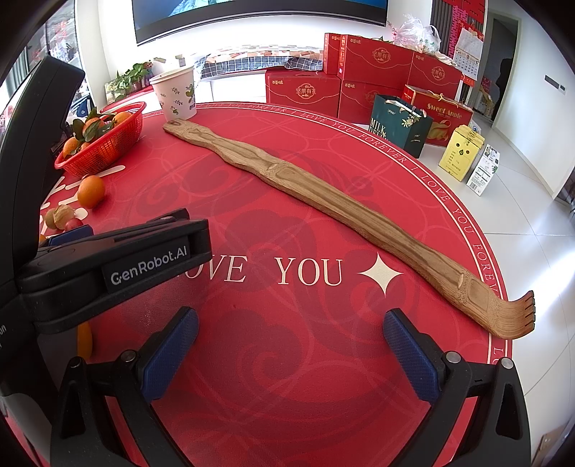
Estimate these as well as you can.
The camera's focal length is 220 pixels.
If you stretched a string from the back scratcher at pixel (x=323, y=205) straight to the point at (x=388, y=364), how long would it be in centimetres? Around 11.0 cm.
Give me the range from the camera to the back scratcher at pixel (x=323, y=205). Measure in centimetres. Around 15.2 cm.
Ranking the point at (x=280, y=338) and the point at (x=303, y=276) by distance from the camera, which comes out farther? The point at (x=303, y=276).
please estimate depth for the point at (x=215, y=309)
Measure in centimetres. Around 11.7 cm.
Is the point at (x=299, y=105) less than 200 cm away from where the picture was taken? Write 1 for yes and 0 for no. 1
